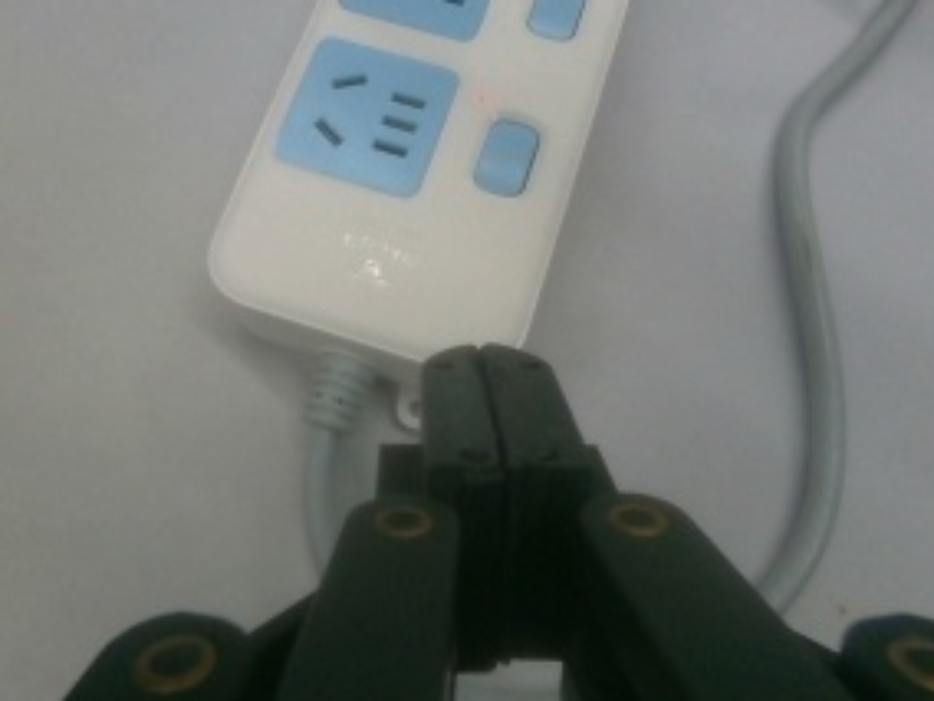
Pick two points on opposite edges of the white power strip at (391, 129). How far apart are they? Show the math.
True span ≈ 6.9 cm
Endpoints: (280, 92), (570, 189)
Span in pixels = √((570 - 280)² + (189 - 92)²) = 306 px
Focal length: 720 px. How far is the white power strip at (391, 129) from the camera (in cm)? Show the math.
Depth = focal length × true span / span in pixels = 720 × 6.9 / 306 = 16.2 cm
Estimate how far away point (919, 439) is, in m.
0.171
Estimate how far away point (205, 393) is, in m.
0.172
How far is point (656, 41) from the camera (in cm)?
19.9
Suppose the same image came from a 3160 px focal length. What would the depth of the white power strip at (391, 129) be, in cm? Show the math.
Depth = focal length × true span / span in pixels = 3160 × 6.9 / 306 = 71.3 cm
